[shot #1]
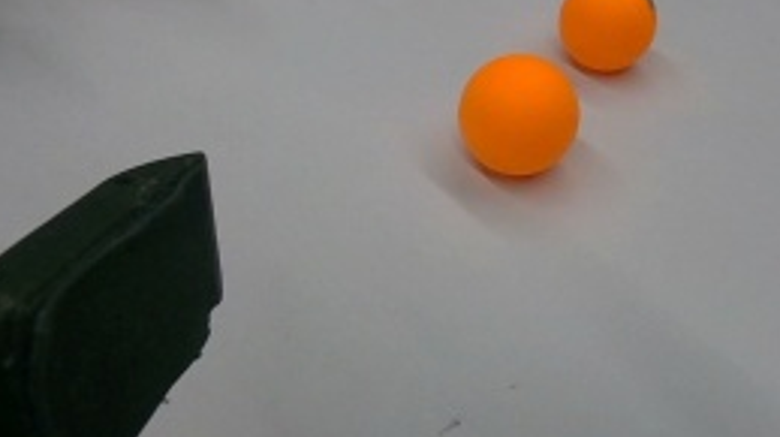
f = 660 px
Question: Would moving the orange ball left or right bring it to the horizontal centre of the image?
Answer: left

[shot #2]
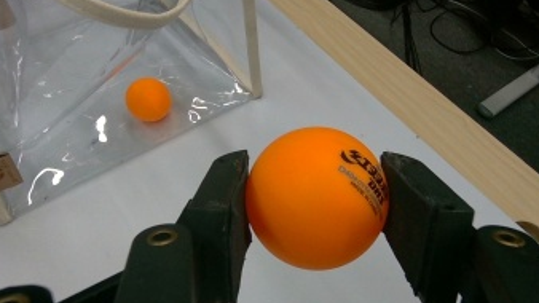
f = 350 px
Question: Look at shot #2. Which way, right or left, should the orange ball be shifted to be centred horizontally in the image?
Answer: right

